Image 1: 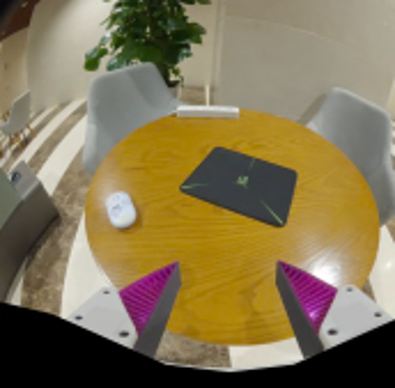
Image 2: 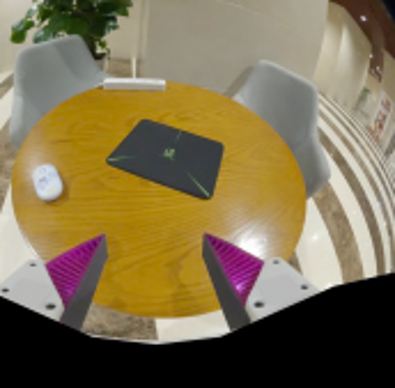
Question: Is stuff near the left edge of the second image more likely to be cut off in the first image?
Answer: No

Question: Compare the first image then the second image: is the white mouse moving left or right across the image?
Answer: Left

